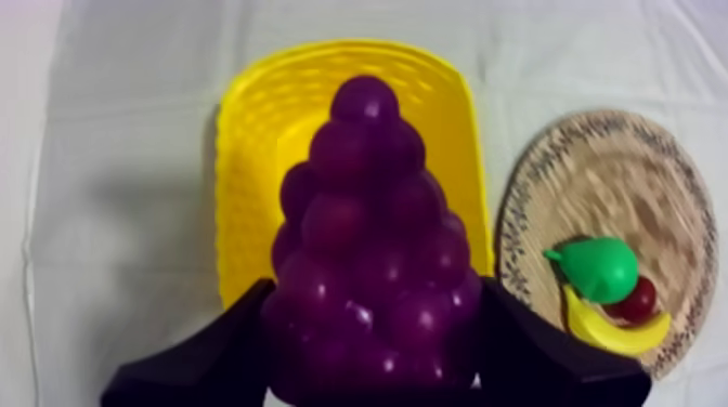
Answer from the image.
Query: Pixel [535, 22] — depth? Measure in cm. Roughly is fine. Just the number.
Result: 44
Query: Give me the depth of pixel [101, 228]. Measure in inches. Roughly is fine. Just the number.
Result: 15
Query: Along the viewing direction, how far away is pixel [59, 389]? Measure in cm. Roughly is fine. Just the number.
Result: 36
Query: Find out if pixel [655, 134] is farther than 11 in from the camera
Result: yes
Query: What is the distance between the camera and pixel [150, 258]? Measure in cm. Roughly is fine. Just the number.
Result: 38
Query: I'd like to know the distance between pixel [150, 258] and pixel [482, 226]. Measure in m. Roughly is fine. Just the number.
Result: 0.32
